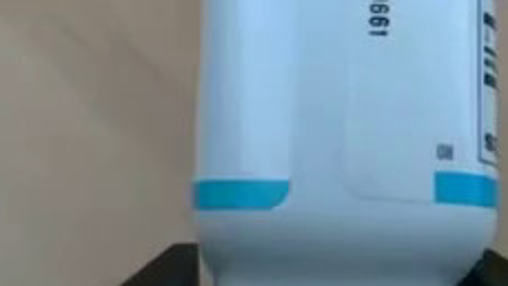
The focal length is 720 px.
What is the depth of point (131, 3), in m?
0.157
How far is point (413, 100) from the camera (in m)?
0.081
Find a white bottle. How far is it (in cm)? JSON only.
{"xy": [347, 109], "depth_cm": 8.1}
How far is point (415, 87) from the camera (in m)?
0.081
